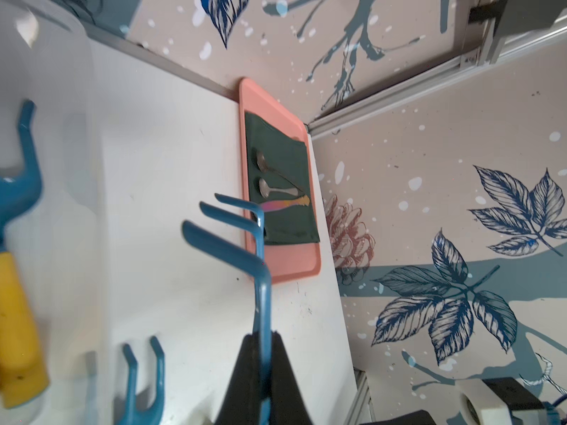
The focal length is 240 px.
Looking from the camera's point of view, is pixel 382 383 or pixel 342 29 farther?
pixel 382 383

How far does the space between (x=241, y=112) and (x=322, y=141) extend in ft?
1.335

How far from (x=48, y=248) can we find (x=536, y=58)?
0.865m

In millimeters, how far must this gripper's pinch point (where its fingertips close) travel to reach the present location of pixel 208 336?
261

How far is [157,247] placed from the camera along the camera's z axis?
0.901ft

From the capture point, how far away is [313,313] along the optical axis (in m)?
0.562

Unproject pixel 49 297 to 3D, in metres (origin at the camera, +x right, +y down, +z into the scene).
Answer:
(-0.199, 0.068, 0.187)

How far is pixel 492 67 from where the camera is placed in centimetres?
56.7

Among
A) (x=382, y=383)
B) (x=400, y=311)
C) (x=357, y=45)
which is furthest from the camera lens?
(x=382, y=383)

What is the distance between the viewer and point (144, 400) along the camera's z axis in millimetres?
238

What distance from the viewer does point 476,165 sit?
1.961ft

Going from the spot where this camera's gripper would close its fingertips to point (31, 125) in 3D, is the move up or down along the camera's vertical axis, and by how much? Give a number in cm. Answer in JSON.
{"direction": "up", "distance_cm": 12.1}

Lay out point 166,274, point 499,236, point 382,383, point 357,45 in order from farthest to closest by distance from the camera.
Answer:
point 382,383 > point 499,236 > point 357,45 > point 166,274

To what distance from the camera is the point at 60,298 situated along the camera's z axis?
19.3 cm

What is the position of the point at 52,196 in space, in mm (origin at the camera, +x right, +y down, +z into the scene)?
(-209, -13, 198)

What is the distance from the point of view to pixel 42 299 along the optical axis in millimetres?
183

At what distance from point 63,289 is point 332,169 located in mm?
706

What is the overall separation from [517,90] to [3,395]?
875 mm

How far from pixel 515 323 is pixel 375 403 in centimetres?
43.8

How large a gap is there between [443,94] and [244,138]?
20.47 inches

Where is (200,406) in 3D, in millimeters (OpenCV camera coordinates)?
(-104, 223, 290)

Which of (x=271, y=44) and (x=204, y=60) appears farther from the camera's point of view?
(x=271, y=44)

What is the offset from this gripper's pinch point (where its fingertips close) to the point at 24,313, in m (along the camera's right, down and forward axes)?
(-0.179, 0.020, 0.061)

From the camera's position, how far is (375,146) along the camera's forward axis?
0.707m

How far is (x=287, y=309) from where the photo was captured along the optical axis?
0.480m

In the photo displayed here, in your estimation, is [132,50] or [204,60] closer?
[132,50]

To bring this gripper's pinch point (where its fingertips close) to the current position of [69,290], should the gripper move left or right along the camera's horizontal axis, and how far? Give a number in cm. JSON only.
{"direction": "left", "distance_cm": 18.4}
